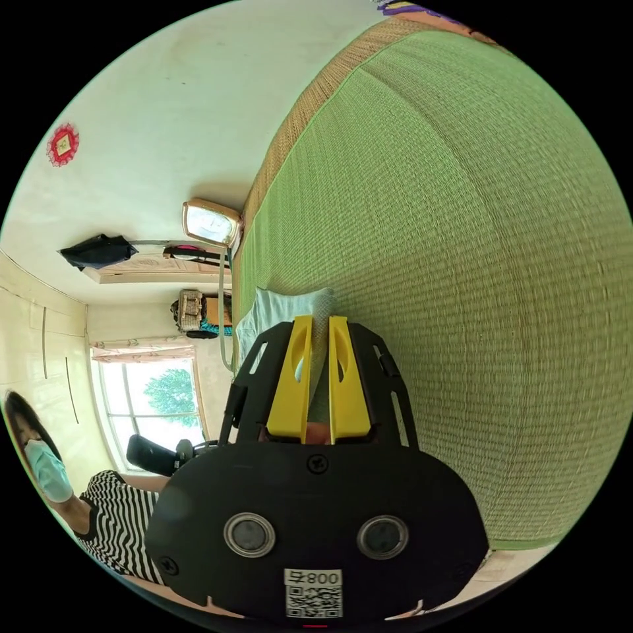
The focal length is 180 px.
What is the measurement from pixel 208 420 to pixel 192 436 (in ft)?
1.573

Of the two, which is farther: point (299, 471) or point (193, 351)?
point (193, 351)

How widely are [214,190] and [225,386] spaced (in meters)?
2.748

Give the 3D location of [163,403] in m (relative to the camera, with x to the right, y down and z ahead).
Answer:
(-2.515, 1.314, 2.199)

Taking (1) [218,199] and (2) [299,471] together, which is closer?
(2) [299,471]

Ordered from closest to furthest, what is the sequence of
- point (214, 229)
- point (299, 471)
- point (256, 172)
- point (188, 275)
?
point (299, 471) → point (256, 172) → point (214, 229) → point (188, 275)

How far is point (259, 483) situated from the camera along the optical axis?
0.125 ft

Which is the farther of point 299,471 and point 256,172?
point 256,172

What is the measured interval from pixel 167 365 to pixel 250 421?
3278mm

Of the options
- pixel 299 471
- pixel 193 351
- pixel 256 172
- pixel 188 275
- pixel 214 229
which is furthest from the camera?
pixel 193 351

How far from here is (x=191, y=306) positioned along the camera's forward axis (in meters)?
1.895

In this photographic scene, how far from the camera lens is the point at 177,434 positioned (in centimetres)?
223.9

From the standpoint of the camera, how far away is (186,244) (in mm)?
1034

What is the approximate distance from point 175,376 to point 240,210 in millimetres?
2788

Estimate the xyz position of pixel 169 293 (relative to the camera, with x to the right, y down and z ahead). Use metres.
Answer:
(-1.878, -0.373, 1.884)

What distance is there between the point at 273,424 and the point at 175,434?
3717 mm

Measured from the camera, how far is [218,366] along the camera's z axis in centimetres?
260.6

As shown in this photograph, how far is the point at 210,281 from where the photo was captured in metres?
1.850

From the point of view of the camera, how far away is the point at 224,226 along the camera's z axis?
2.796ft

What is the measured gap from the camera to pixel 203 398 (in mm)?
2442

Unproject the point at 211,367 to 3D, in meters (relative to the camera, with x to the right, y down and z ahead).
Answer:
(-1.652, 0.696, 2.556)

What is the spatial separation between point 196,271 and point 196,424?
2.448 metres

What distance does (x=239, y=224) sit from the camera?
0.794m
